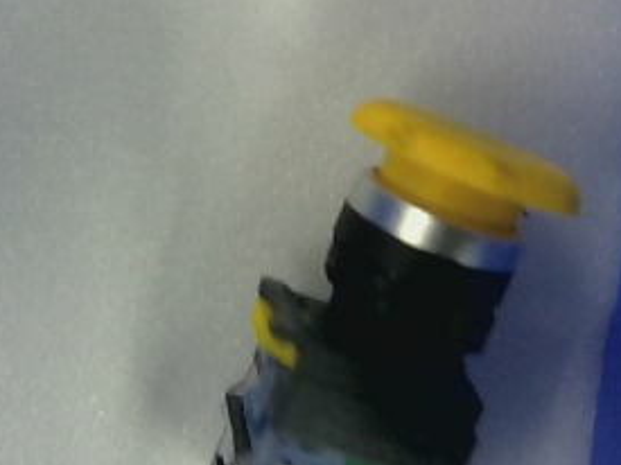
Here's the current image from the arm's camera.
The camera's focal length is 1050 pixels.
Depth estimate for point (500, 111), please.
Somewhere near 0.19 m.
How far is point (414, 183) from me, looking through this camera?
Approximately 0.17 m.
Checking: how far is point (202, 344) from my camera right now?
Its depth is about 0.20 m.
Check: point (412, 454) nearer than 0.09 m to camera? Yes or no?
No
